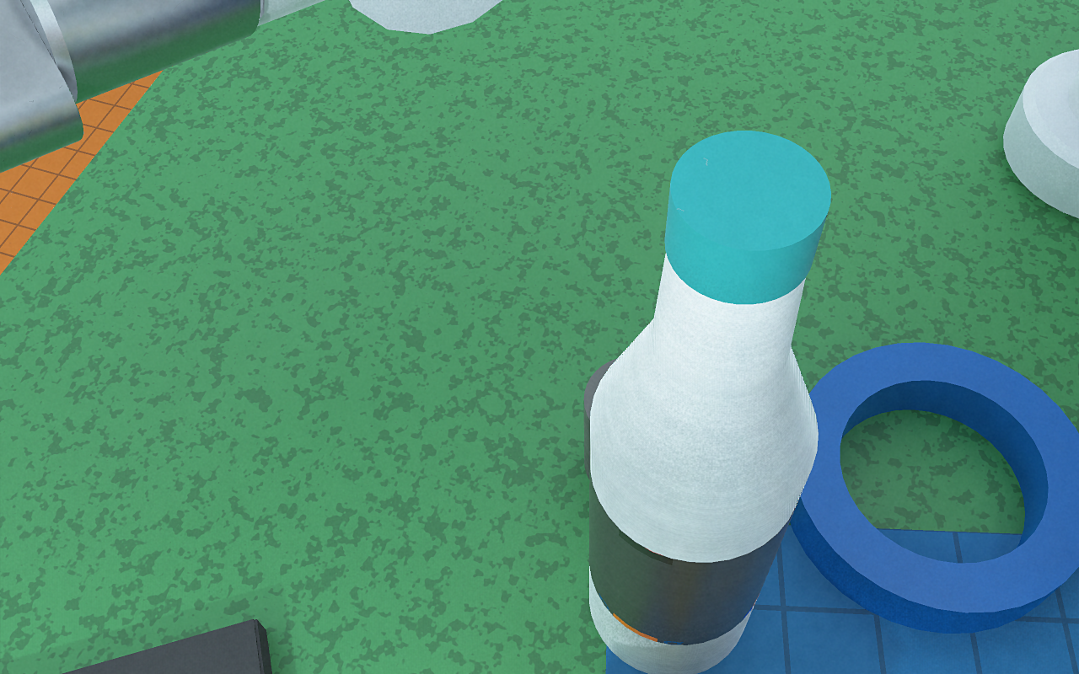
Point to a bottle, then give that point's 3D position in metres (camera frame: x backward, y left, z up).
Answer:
[707, 410], at (-0.231, -0.038, -0.017)

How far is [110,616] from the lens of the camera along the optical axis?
1.282ft

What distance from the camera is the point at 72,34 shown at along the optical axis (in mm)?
257

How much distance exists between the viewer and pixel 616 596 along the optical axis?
32.4 centimetres

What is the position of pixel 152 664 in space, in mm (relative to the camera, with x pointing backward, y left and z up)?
(-366, 139, -117)

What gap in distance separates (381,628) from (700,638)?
0.124 meters

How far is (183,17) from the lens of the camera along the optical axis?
27.6cm

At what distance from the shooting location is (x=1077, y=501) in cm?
37.5

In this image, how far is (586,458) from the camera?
1.329 ft

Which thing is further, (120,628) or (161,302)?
(161,302)

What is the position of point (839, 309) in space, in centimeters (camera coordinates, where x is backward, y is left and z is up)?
(-45.5, -13.4, 1.2)

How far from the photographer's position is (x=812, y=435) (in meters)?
0.259

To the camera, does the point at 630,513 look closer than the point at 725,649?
Yes

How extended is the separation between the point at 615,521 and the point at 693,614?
0.052m

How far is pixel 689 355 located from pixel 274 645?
23.8 centimetres

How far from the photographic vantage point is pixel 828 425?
1.299 ft

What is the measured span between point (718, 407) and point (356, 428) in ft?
0.770

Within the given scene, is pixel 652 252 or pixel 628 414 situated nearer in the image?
pixel 628 414
